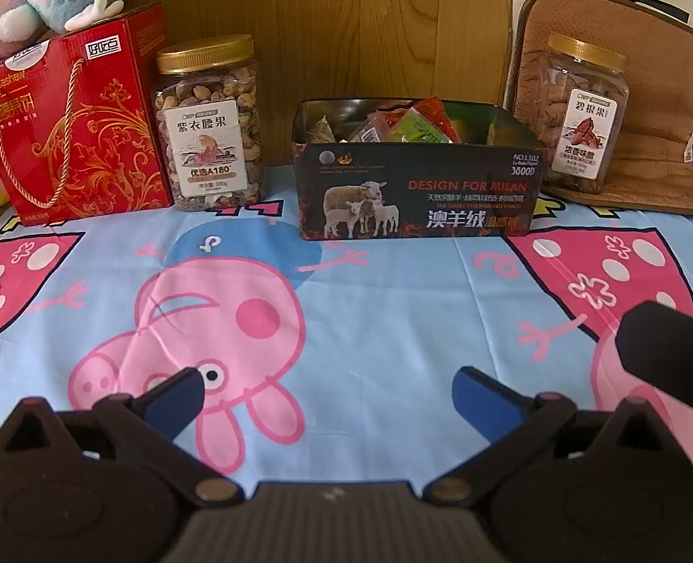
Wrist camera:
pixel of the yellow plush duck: Not in the image
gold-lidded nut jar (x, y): x=208, y=124
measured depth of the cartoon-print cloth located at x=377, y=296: 270 millimeters
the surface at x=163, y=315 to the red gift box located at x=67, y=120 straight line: 194 millimeters
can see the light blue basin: NO
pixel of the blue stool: Not in view
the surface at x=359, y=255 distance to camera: 301 millimeters
